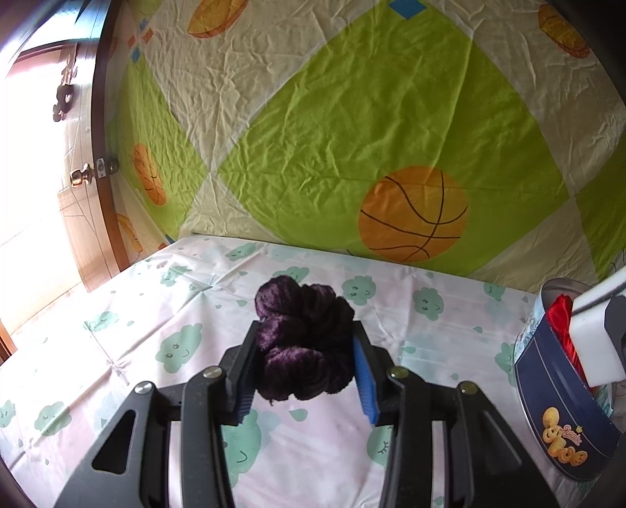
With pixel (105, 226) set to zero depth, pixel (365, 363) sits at -0.412 m.
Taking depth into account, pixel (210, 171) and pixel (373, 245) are 0.294 m apart.
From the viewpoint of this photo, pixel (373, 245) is 0.338 m away.
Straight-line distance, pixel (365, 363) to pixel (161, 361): 0.204 m.
